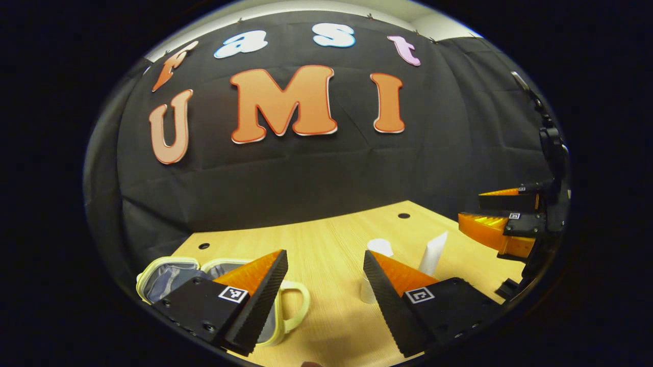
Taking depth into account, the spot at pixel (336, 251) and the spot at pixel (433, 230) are 36.8 centimeters apart.
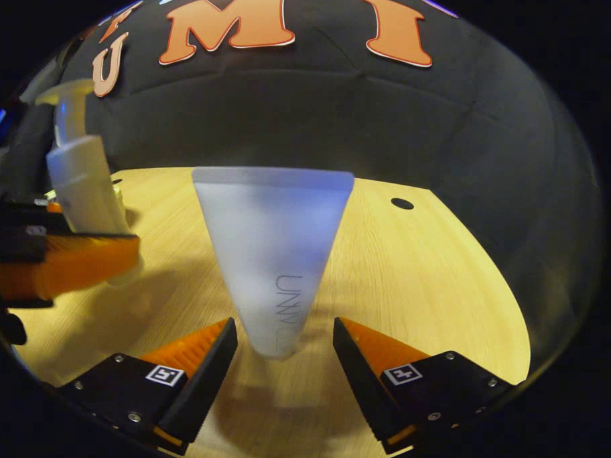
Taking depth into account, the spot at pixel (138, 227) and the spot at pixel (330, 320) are 35.4 centimeters apart.
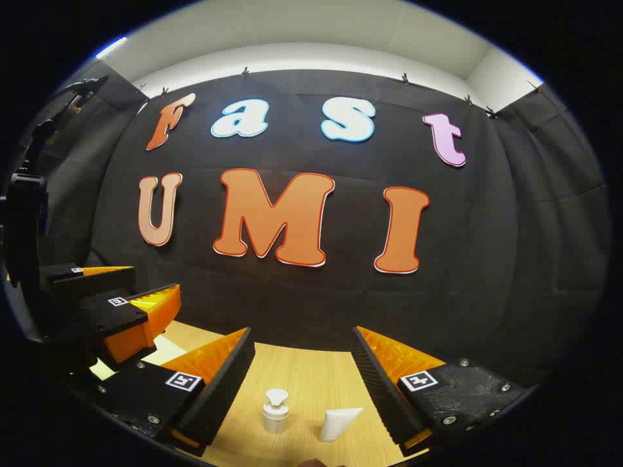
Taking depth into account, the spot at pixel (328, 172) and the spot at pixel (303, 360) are 67.1 centimeters apart.
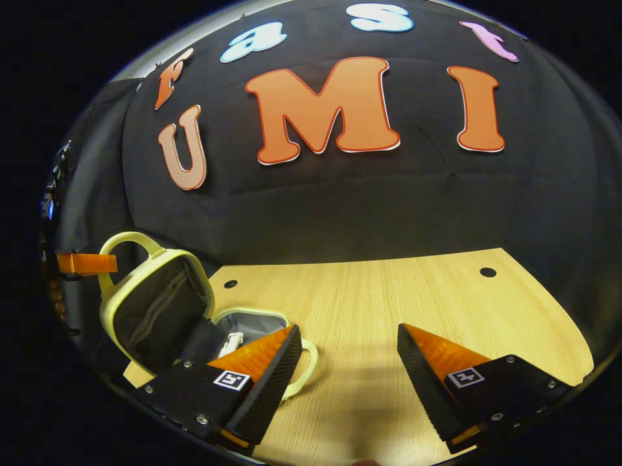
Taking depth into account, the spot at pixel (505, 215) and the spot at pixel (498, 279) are 22.3 centimeters apart.
